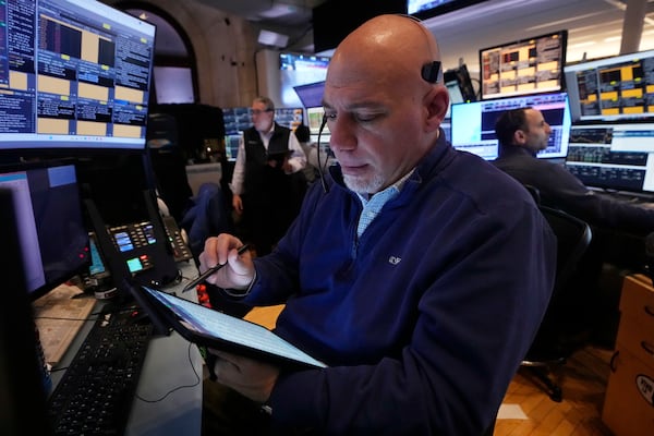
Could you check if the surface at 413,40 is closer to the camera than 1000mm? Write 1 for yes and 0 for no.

1

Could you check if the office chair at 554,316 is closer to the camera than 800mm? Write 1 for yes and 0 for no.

0

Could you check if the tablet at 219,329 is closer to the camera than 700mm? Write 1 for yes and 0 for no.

1

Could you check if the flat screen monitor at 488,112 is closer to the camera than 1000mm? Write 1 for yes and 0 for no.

0

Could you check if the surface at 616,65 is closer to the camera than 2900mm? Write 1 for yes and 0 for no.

1

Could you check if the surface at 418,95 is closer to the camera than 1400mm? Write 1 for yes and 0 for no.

1

